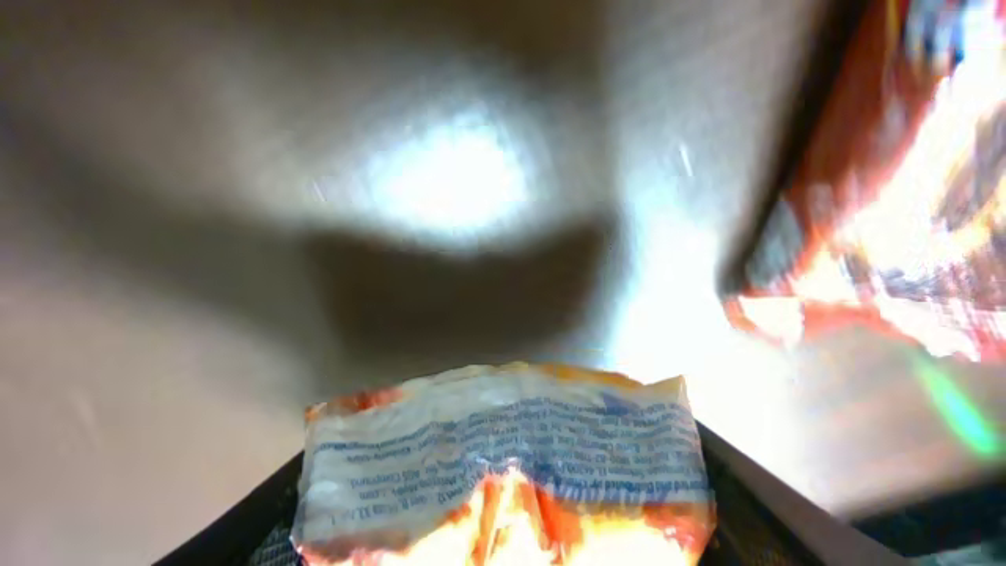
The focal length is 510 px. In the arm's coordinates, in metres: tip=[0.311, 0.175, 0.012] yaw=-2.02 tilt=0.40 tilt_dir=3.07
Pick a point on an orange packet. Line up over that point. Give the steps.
Orange packet: at (502, 456)
Going straight down, the gripper lands at: (482, 366)
Offset right in the image ≈ -0.002 m
Offset up in the image ≈ 0.031 m (as if seen from straight overhead; perspective puts the point's pixel below the landing spot)
Image right, in the arm's axes = (cos(yaw), sin(yaw)) = (cos(-2.02), sin(-2.02)) = (-0.434, -0.901)
Image up, in the arm's axes = (-sin(yaw), cos(yaw)) = (0.901, -0.434)
Move = offset right · image right + offset up · image up = -0.002 · (-0.434, -0.901) + 0.031 · (0.901, -0.434) = (0.029, -0.012) m
New position = tip + move = (0.311, 0.175) + (0.029, -0.012) = (0.340, 0.163) m
Length of the move = √(0.029² + (-0.012)²) = 0.031 m
Lined up before the move (within 0.02 m)? 0.031 ≥ 0.02, so no
